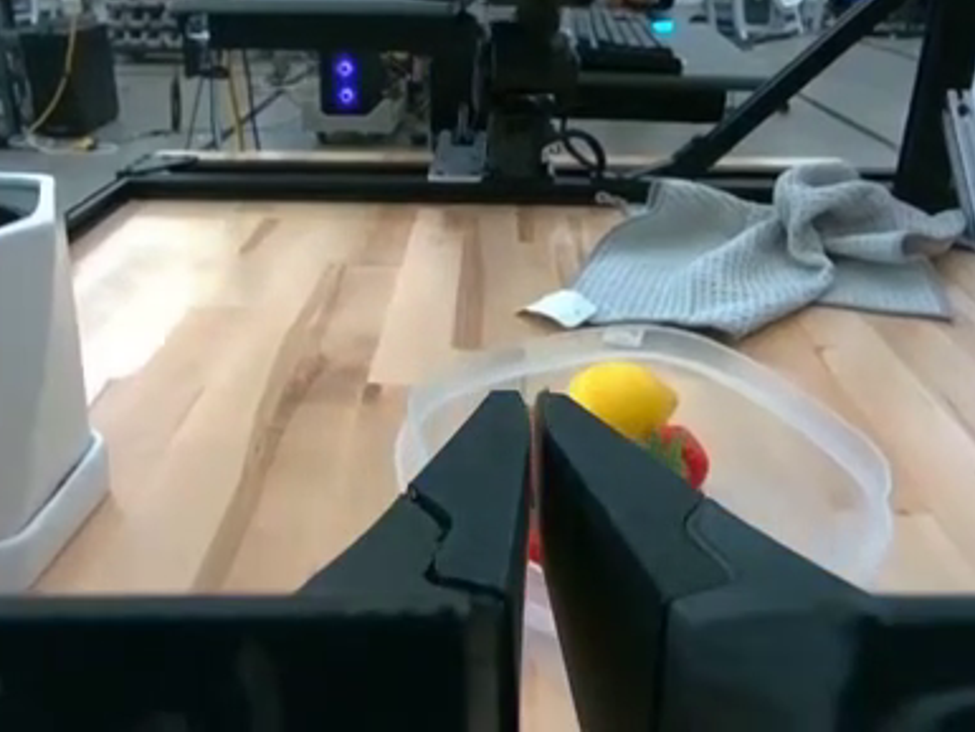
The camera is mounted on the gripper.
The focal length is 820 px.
For alignment with the lemon seen at (626, 403), is a rightward move of the end effector required? True or false?
True
What's the approach-axis offset to the tupperware seen at (791, 429) from the fingertips?
About 256 mm
how much to nudge the hand left or right for the tupperware seen at (791, 429)
Right 153 mm
what's the forward distance to the lemon seen at (626, 403) from the fingertips along the gripper's pointing direction
About 226 mm
